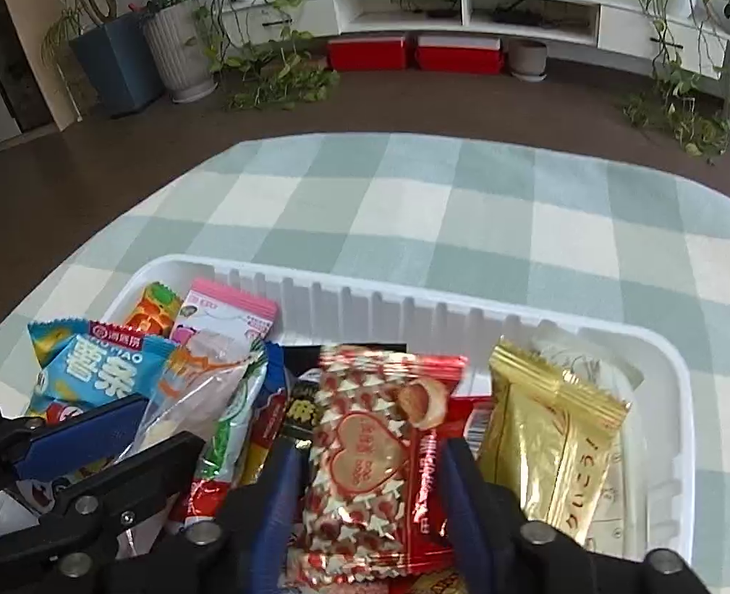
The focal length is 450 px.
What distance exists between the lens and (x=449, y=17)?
4.736 ft

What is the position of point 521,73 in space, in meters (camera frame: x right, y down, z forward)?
(0.591, -0.865, 1.472)

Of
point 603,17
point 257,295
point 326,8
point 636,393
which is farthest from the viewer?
point 326,8

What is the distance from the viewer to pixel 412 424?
0.399 feet

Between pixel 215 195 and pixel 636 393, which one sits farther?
pixel 215 195

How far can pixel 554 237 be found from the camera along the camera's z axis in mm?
229

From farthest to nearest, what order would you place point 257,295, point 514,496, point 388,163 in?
1. point 388,163
2. point 257,295
3. point 514,496

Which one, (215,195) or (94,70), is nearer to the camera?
(215,195)

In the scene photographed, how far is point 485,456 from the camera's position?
0.110 m

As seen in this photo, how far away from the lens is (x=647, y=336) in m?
0.150

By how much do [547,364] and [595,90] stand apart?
172.6 cm

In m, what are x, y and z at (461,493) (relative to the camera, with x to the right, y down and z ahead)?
(0.021, 0.043, 0.089)

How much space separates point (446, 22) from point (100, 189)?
1412mm

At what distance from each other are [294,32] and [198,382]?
1.694 meters

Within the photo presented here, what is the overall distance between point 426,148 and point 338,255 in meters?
0.116

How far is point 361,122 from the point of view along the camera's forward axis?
4.499 feet

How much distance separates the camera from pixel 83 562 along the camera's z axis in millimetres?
58

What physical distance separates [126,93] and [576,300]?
2.184 metres

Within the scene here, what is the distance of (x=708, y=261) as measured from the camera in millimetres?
206

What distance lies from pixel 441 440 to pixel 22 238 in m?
1.823

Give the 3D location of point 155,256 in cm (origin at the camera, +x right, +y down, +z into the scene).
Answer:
(-13.8, -2.9, 27.1)

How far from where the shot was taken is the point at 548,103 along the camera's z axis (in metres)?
1.344

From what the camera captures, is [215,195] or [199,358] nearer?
[199,358]
